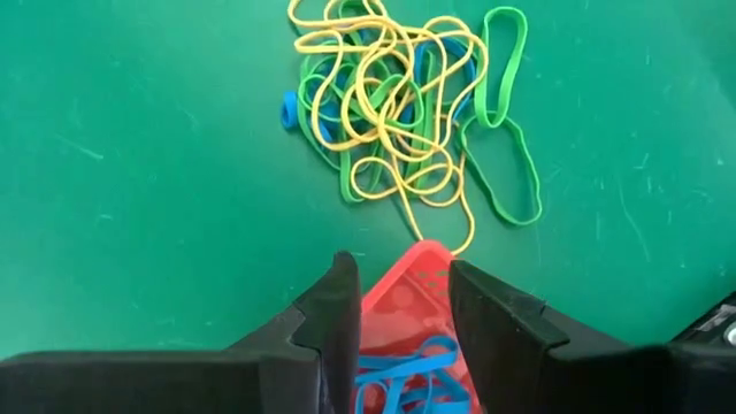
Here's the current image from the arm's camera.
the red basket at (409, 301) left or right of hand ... Right
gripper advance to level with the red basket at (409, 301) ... 7.9 centimeters
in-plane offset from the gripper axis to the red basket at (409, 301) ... Right 1.0 centimeters and down 6.4 centimeters
